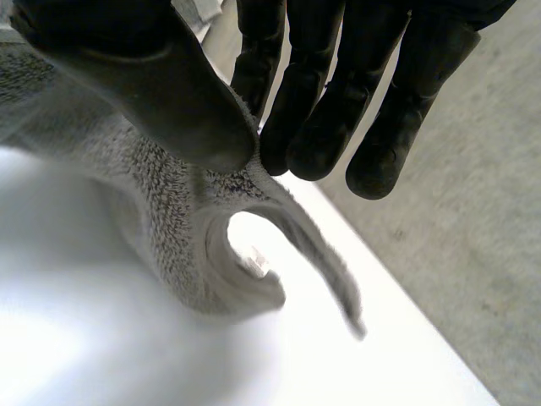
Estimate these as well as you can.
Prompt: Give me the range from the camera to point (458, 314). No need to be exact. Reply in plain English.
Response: I'd estimate 26 inches.

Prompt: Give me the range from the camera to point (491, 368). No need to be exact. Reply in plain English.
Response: I'd estimate 25 inches.

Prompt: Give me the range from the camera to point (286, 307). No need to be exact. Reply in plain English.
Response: I'd estimate 18 inches.

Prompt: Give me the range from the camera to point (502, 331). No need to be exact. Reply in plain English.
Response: I'd estimate 24 inches.

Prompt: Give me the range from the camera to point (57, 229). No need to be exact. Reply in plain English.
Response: I'd estimate 13 inches.

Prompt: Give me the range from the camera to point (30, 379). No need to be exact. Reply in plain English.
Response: I'd estimate 10 inches.

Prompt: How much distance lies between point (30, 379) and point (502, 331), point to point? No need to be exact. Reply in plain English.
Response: approx 28 inches

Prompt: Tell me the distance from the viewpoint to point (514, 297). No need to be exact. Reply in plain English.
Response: It's about 23 inches away.

